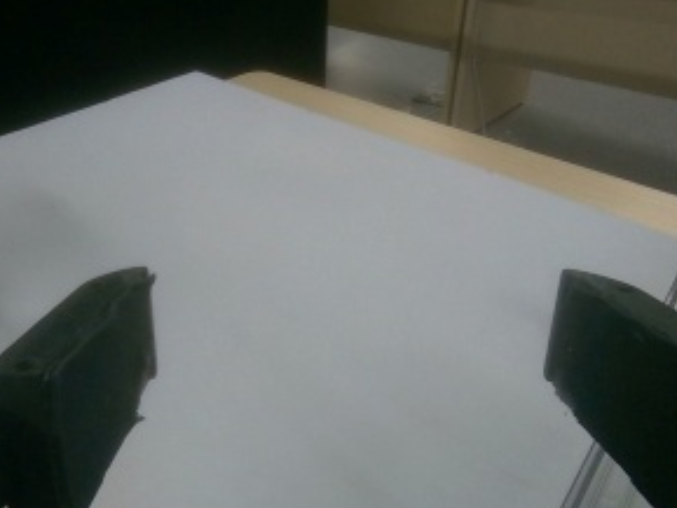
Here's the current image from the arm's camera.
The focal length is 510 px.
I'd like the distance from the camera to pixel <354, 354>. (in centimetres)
27.2 cm
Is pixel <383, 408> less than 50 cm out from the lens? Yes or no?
Yes
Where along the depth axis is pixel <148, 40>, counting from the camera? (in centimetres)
121.2 cm
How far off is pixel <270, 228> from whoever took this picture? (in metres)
0.362 m
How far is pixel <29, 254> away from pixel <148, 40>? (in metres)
1.049 m
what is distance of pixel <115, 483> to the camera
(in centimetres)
21.0 cm
